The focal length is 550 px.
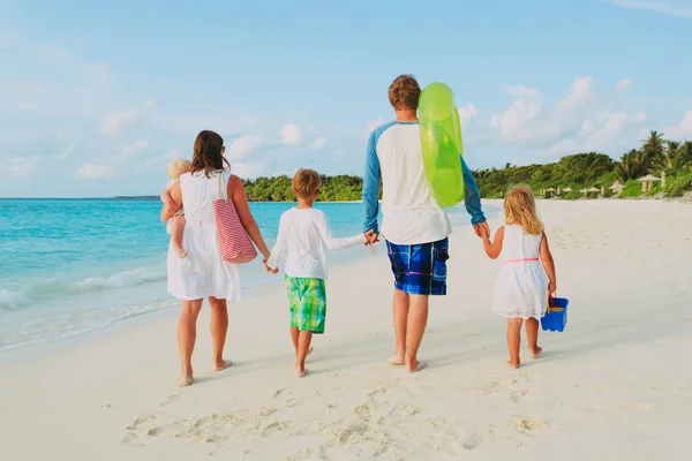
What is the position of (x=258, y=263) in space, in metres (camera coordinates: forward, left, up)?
(11.62, 1.84, -0.70)

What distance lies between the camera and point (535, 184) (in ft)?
244

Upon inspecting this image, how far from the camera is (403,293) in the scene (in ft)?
13.3

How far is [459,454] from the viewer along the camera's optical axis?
260cm

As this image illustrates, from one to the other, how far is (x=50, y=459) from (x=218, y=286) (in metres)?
1.47

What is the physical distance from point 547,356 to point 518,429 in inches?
57.6

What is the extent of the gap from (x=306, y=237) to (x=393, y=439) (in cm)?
161

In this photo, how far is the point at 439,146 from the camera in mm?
3721

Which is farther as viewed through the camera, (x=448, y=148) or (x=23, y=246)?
(x=23, y=246)

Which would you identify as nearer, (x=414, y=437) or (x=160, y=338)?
(x=414, y=437)

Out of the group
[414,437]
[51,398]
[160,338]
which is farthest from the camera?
[160,338]

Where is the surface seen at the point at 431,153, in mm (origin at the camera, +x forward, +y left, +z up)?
(3729, -583, 521)

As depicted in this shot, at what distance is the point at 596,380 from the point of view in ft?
11.7

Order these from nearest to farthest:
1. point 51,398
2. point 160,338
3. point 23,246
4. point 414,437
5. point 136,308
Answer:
point 414,437
point 51,398
point 160,338
point 136,308
point 23,246

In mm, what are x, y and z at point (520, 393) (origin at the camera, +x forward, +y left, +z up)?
(3379, -1075, -1004)

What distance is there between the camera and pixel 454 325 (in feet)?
17.3

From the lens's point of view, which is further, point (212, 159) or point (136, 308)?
point (136, 308)

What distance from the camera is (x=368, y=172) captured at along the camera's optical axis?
4.00 metres

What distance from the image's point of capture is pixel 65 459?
9.05ft

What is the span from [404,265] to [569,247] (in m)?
8.19

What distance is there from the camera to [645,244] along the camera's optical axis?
34.6 feet

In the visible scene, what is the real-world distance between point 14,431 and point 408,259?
8.54ft

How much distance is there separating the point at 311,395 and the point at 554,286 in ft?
6.31
